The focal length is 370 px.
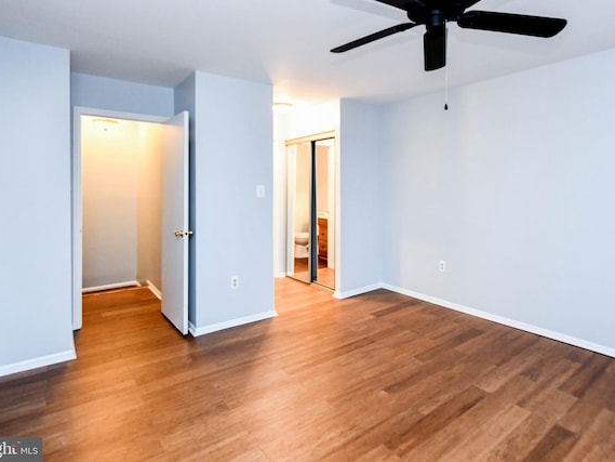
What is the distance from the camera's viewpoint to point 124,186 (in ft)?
16.3

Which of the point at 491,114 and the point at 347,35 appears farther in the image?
the point at 491,114

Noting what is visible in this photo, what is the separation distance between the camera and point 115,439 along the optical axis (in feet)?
6.22

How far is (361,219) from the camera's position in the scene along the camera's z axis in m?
4.40

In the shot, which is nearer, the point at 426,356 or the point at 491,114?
the point at 426,356

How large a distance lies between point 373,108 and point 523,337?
2881 millimetres

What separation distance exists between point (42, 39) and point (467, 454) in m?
3.55

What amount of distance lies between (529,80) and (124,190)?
4.75 m

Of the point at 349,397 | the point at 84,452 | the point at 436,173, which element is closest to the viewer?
the point at 84,452

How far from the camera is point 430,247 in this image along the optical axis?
4080 mm

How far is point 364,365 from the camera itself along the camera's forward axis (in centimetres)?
268

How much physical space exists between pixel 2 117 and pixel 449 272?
397 cm

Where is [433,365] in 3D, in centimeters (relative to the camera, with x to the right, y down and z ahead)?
(92, 97, 267)

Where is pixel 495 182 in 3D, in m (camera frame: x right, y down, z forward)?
(1.76, -0.46, 3.45)

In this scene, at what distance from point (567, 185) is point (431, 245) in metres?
1.42

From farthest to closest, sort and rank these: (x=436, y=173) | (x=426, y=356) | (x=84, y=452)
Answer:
(x=436, y=173) → (x=426, y=356) → (x=84, y=452)

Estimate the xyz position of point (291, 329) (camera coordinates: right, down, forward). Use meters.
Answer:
(-0.15, 0.89, 3.37)

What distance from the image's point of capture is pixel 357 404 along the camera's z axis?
2.19 meters

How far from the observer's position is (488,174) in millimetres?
3509

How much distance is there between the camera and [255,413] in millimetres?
2113

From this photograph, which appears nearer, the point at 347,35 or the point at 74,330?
the point at 347,35

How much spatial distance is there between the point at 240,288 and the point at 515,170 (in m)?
2.72

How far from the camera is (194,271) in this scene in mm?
3281
